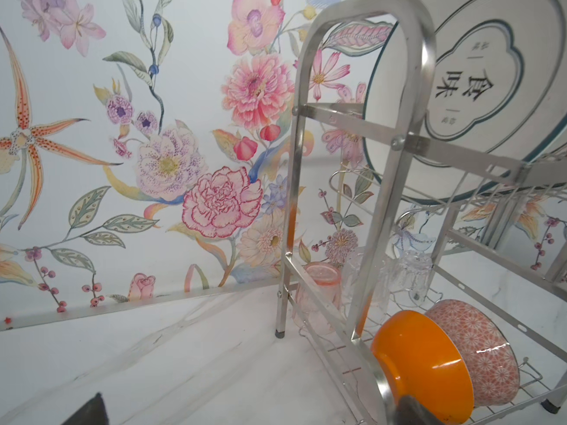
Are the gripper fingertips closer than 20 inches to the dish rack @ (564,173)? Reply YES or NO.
YES
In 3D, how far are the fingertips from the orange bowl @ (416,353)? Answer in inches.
Looks like 10.6 inches.
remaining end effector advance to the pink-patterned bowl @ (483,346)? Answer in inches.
6.5 inches.
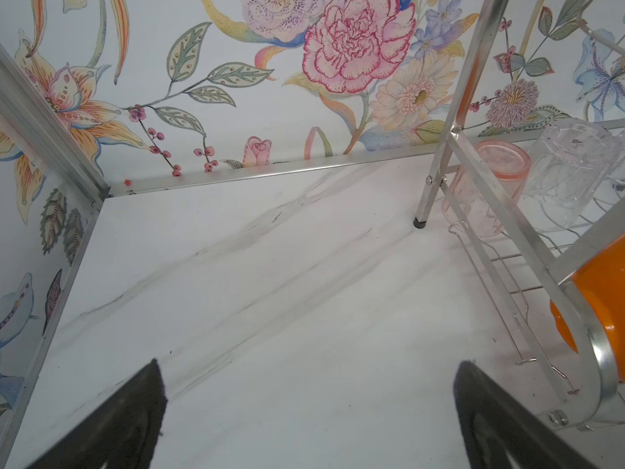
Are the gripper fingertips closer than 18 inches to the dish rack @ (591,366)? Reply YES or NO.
YES
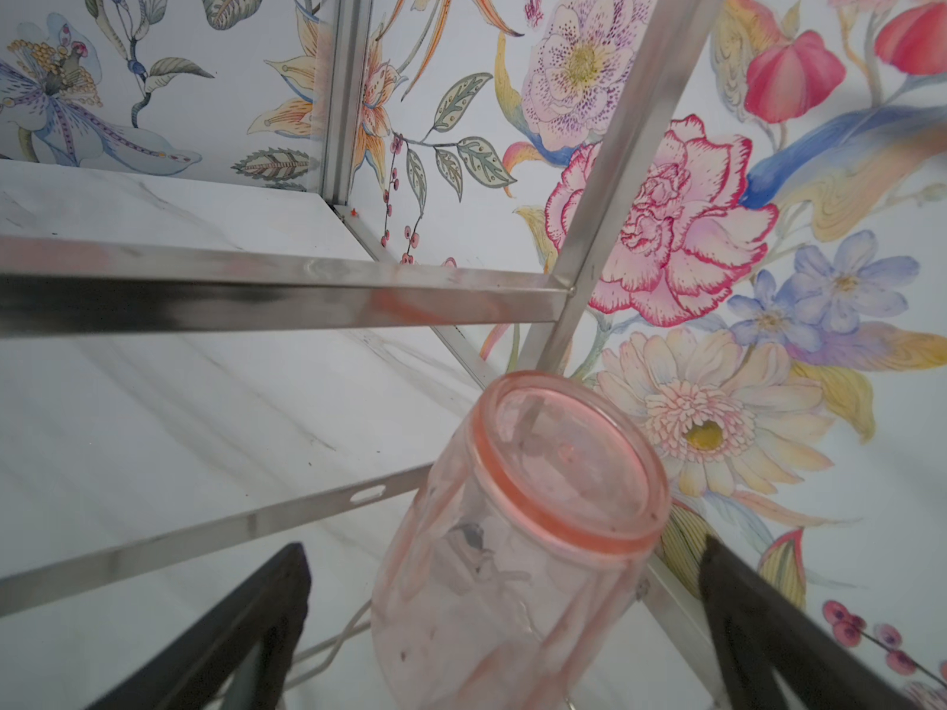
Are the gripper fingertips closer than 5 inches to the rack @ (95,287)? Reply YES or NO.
YES
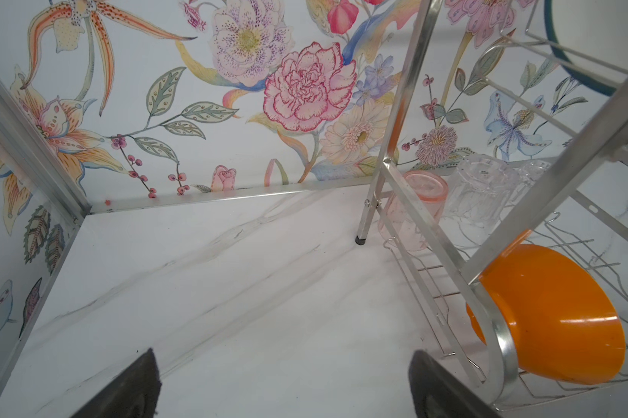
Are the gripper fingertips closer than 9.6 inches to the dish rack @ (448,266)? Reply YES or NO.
YES
